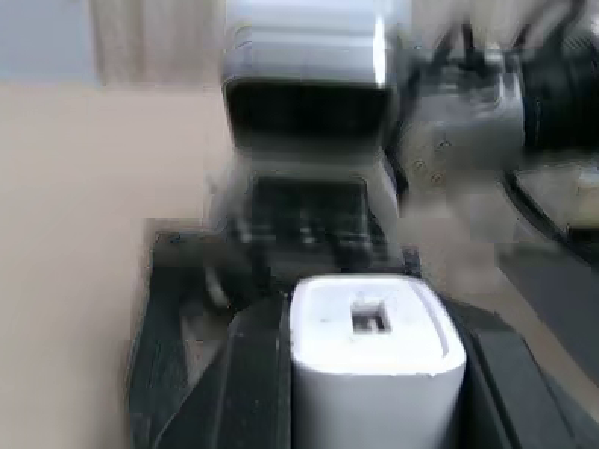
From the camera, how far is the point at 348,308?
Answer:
8.6 cm
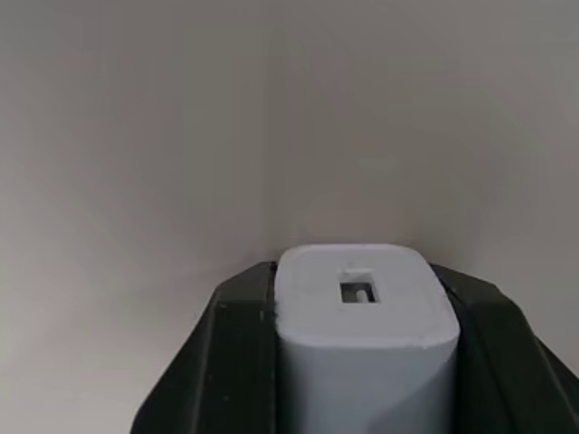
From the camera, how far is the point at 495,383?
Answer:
6.7 cm
